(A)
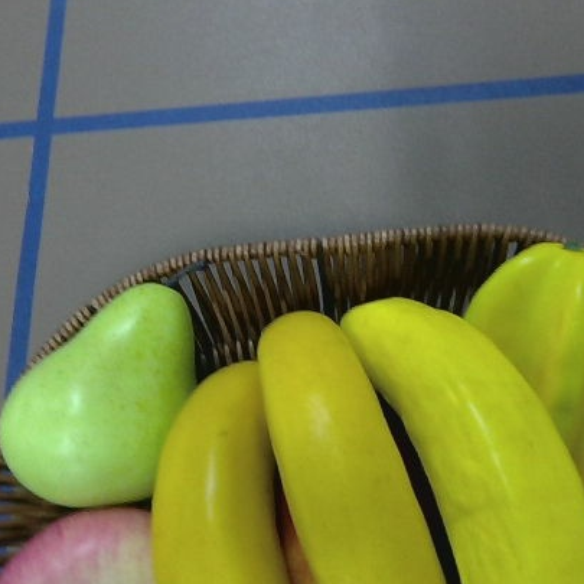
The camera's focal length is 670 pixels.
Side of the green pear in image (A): left.
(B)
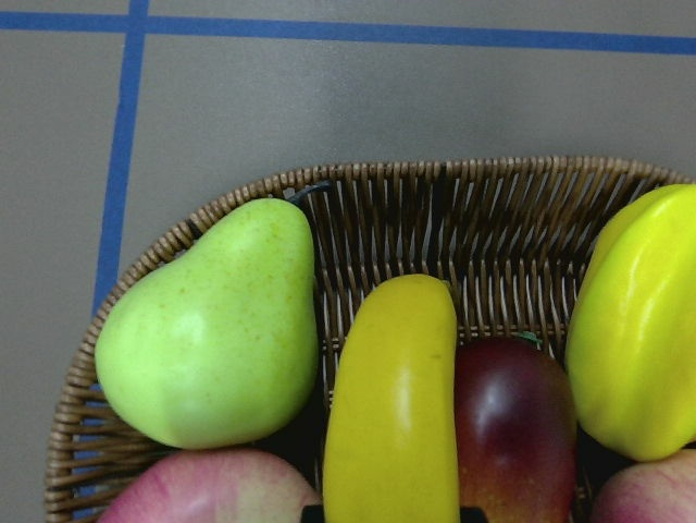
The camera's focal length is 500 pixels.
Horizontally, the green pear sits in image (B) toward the left.
